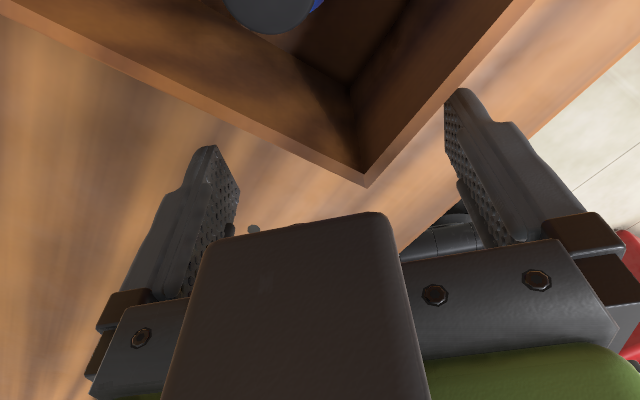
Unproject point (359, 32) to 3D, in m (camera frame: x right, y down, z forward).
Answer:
(0.018, -0.078, 0.167)

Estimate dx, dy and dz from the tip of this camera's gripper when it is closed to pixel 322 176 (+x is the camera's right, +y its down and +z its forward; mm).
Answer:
(-3, 8, 77)

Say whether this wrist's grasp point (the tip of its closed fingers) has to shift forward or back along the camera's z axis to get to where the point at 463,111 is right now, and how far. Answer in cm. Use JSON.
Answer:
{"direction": "back", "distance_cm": 3.0}

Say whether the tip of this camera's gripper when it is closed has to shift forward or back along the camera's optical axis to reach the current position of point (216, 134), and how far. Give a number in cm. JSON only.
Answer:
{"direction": "forward", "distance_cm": 5.5}

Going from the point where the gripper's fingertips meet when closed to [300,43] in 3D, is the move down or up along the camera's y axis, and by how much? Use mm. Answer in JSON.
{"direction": "up", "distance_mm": 51}

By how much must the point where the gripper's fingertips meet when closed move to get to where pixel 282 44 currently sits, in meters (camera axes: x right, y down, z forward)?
(-0.023, -0.050, 0.014)

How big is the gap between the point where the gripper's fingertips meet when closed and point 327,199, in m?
0.093

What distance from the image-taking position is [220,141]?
0.214m

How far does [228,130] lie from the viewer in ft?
0.687

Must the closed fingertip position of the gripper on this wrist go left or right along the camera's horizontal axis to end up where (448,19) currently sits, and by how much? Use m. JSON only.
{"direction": "right", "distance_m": 0.038}

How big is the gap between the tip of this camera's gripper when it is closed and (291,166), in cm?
7.5

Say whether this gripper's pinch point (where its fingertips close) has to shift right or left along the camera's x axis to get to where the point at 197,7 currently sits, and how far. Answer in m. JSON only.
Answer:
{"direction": "left", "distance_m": 0.057}

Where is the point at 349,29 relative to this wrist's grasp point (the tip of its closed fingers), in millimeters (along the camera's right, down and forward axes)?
(9, -55, 10)

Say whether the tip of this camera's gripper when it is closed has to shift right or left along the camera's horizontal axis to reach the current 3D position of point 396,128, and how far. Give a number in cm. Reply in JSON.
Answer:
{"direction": "right", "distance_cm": 2.1}

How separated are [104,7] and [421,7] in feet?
0.375

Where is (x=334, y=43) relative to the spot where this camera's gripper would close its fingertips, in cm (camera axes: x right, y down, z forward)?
(0.2, -5.1, 1.4)

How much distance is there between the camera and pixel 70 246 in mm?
274

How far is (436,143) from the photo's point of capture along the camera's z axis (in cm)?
21.8

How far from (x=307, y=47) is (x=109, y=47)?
0.093m
